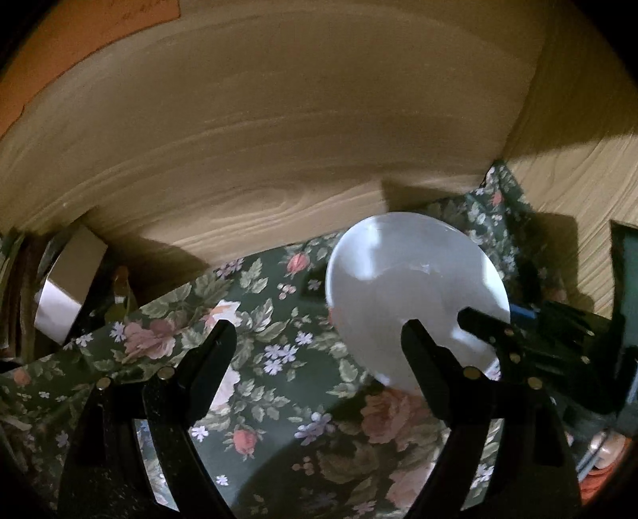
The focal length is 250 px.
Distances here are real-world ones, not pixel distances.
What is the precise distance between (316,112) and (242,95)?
2.03 inches

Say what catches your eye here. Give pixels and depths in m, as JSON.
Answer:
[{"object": "dark green floral cloth", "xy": [279, 359], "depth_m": 0.169}]

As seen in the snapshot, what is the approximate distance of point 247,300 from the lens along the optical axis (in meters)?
0.203

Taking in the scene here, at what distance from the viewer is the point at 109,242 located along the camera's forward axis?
0.150 meters

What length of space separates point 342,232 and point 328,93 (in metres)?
0.139

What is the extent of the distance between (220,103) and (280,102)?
3.8 centimetres

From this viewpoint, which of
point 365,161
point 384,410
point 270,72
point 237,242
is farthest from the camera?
point 237,242

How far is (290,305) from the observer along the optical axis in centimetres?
20.2

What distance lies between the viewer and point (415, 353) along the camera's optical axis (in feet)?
0.296

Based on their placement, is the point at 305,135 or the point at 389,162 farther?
the point at 389,162

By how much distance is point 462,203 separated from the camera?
0.886 ft

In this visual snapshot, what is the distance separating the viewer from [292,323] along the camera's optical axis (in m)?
0.192

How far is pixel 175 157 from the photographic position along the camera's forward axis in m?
0.131

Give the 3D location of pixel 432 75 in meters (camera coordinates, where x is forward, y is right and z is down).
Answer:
(0.134, 0.087, -0.140)

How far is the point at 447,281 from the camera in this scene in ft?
0.580

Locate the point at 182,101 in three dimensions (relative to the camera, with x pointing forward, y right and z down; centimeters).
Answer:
(10.4, -8.0, -9.1)

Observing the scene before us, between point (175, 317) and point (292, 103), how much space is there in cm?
17.3

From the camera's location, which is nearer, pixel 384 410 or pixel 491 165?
pixel 384 410
